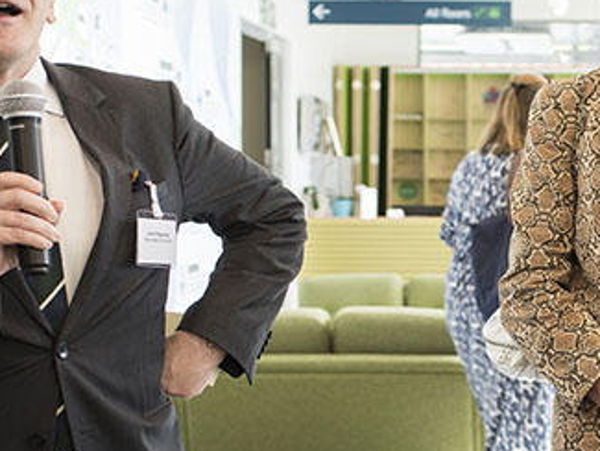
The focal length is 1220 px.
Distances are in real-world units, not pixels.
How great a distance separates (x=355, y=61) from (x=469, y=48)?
4.92 feet

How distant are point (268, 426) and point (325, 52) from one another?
9718 mm

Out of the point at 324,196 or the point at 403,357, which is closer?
the point at 403,357

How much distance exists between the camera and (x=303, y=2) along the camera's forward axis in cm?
1304

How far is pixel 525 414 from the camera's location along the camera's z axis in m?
4.77

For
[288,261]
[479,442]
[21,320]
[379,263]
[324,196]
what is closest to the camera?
[21,320]

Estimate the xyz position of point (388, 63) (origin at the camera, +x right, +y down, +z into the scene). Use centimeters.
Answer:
(112, -203, 1524)

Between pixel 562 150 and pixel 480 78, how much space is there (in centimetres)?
1438

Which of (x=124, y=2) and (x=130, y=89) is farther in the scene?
(x=124, y=2)

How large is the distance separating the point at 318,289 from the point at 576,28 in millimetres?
7533

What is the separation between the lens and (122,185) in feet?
5.53

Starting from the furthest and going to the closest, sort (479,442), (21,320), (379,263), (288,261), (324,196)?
(324,196), (379,263), (479,442), (288,261), (21,320)

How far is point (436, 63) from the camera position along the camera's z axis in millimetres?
15341

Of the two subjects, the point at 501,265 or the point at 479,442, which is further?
the point at 479,442

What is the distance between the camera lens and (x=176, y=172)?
181 centimetres

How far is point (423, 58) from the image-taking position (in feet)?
50.2

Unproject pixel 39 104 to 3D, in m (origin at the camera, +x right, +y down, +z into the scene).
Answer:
(-0.32, -0.15, 1.51)

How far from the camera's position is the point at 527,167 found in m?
2.09

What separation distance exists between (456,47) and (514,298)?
13640mm

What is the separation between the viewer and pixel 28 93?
4.97ft

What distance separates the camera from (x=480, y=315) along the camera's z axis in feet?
15.2

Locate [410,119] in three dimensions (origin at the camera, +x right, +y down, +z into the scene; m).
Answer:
(1.45, -1.39, 15.88)

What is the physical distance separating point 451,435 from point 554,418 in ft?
11.0
